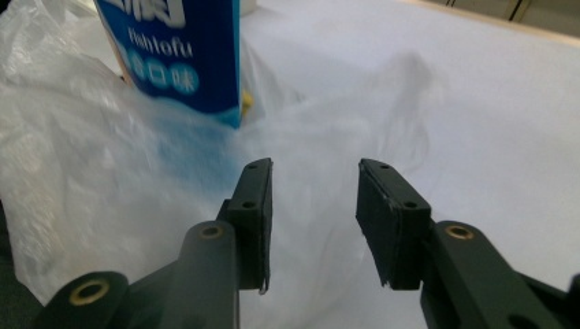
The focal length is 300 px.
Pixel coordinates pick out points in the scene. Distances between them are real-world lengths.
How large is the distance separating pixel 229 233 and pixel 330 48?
33.7 cm

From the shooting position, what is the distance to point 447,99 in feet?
0.942

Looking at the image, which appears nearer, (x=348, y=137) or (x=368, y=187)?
(x=368, y=187)

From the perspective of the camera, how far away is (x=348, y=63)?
0.337m

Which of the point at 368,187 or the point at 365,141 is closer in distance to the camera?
the point at 368,187

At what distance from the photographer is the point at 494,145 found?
24.4 cm

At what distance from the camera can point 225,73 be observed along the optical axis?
14.5cm

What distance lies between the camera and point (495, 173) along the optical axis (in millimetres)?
225

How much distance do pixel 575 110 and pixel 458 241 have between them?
0.310 m

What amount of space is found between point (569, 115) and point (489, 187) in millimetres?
129

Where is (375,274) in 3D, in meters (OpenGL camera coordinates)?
(0.053, -0.068, -0.181)

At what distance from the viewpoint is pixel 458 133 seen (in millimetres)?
255

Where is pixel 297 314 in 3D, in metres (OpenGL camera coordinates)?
(0.005, -0.085, -0.167)

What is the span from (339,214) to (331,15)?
327 mm

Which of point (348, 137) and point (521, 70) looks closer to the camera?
point (348, 137)

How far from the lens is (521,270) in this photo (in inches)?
6.94

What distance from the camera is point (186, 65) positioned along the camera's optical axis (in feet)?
0.468

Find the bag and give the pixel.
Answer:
(103, 178)
